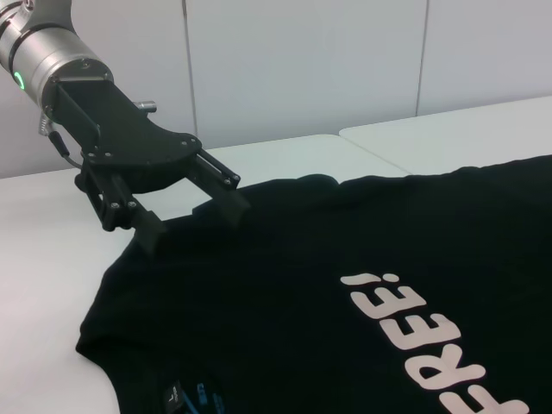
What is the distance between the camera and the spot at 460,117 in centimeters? roughly 92.5 cm
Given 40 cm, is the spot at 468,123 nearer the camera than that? no
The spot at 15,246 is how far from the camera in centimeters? roughly 52.7 cm
